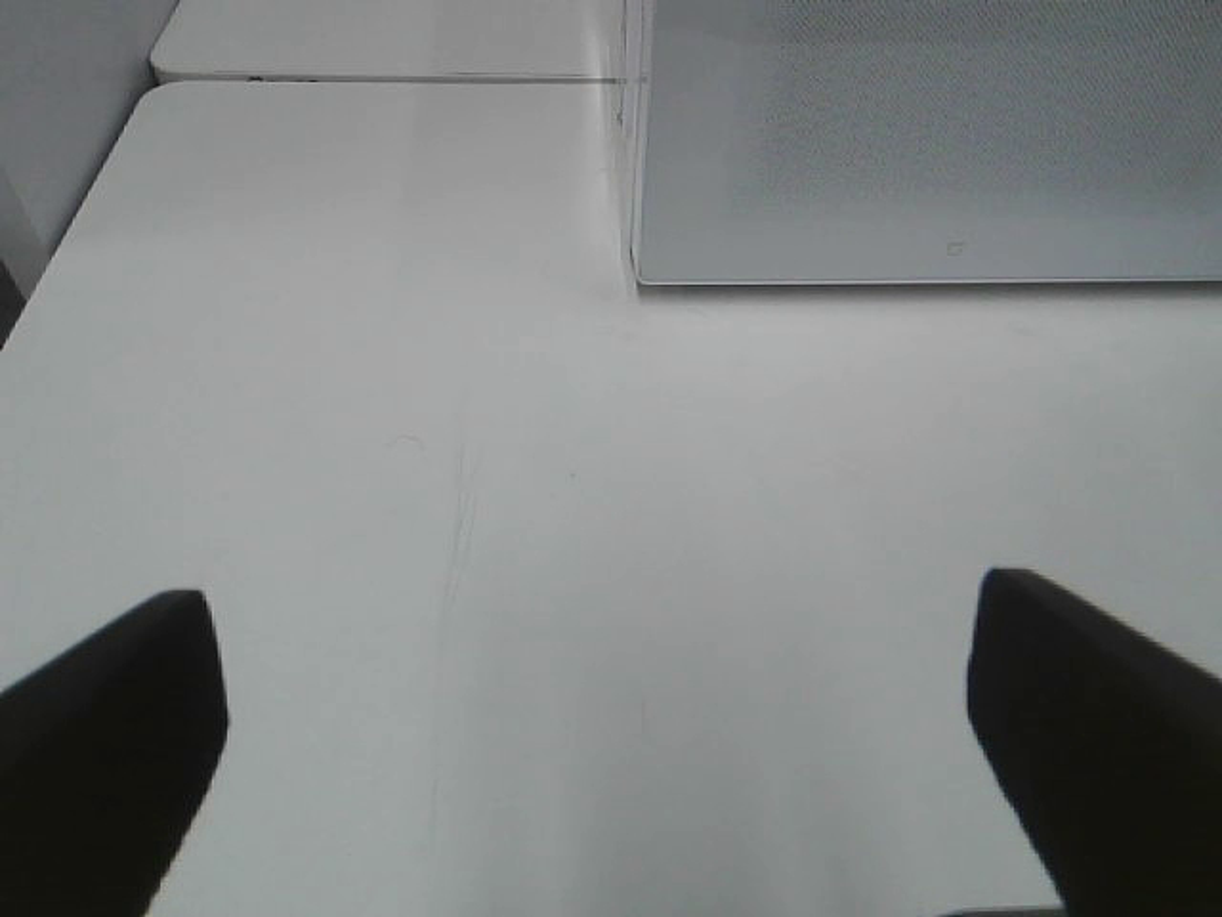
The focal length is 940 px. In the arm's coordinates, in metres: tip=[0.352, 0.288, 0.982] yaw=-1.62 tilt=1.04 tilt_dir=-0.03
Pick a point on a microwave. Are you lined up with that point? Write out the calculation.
Microwave: pixel (821, 142)
Going straight down, the gripper lands: below the image
Error right in the image ≈ 0.106 m
Error up in the image ≈ 0.353 m
Image right, in the arm's axes = (cos(yaw), sin(yaw)) = (cos(-1.62), sin(-1.62)) = (-0.049, -0.999)
Image up, in the arm's axes = (-sin(yaw), cos(yaw)) = (0.999, -0.049)
Move = error right × image right + error up × image up = 0.106 × (-0.049, -0.999) + 0.353 × (0.999, -0.049) = (0.347, -0.123) m
New position = tip + move = (0.352, 0.288) + (0.347, -0.123) = (0.699, 0.165) m
Distance to move = √(0.347² + (-0.123)²) = 0.368 m
Lined up (within 0.02 m)? 0.368 ≥ 0.02, so no
